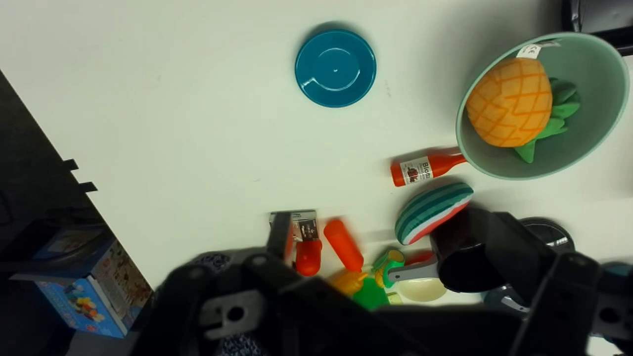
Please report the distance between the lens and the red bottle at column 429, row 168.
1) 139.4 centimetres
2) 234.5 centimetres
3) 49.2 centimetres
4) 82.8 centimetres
3) 49.2 centimetres

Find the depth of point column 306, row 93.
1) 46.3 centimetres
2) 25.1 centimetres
1) 46.3 centimetres

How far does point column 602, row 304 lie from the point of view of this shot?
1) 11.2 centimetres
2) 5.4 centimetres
1) 11.2 centimetres

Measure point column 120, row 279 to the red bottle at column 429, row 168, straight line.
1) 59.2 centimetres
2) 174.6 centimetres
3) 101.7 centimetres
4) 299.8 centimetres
3) 101.7 centimetres

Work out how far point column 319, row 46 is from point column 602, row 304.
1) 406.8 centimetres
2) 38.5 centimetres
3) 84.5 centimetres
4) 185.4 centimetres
2) 38.5 centimetres

